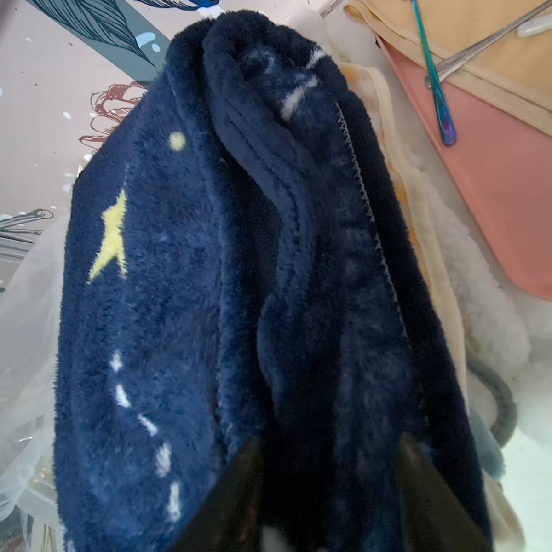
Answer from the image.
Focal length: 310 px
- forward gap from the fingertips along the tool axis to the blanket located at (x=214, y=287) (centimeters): 6.2
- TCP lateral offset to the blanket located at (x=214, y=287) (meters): 0.051 to the left
